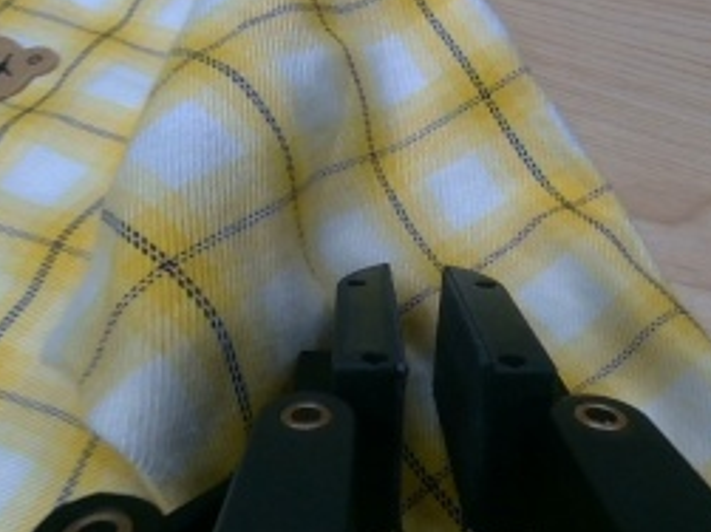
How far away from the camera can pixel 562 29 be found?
0.162 m

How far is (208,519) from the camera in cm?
6.4

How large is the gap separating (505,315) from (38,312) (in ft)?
0.265

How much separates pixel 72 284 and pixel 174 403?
5.4 centimetres

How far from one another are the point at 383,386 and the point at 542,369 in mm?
19

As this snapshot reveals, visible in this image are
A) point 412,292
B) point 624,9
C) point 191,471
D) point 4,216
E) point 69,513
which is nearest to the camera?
point 69,513

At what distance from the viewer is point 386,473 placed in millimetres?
76

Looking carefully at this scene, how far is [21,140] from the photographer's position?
0.457 ft

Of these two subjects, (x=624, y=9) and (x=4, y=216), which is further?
(x=624, y=9)

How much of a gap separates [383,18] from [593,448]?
109mm

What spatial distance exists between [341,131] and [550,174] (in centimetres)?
4.2

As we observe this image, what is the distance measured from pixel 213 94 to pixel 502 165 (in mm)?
60

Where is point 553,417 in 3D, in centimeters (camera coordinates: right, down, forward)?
(2.3, 1.7, 7.0)

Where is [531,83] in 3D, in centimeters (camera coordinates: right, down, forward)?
(3.8, -4.0, 13.6)

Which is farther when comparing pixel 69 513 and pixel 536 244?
pixel 536 244

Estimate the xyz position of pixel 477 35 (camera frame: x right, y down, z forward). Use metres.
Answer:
(0.027, -0.052, 0.141)

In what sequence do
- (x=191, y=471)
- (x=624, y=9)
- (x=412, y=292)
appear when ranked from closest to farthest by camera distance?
(x=191, y=471)
(x=412, y=292)
(x=624, y=9)

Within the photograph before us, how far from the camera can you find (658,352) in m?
0.095

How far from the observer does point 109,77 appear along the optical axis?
0.149m

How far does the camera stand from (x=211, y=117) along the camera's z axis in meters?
0.090

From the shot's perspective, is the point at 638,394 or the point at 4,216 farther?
the point at 4,216

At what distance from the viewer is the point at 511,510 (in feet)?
0.250

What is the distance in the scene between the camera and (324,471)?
6.1 cm
